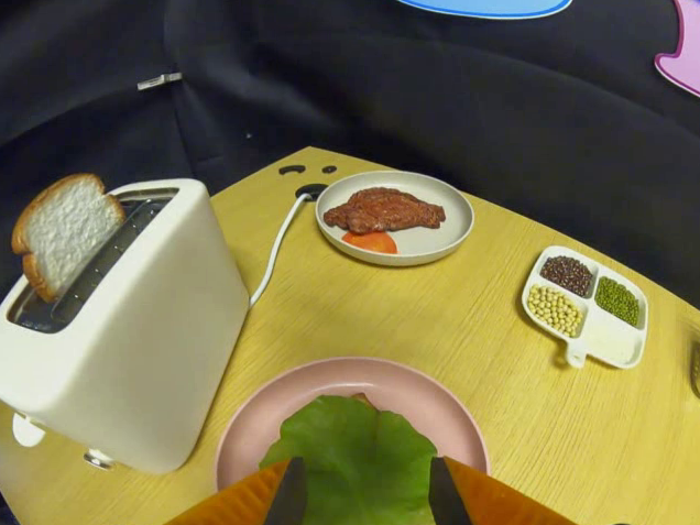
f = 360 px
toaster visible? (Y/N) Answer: Y
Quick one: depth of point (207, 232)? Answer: approx. 261 mm
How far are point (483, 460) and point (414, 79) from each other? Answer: approx. 576 mm
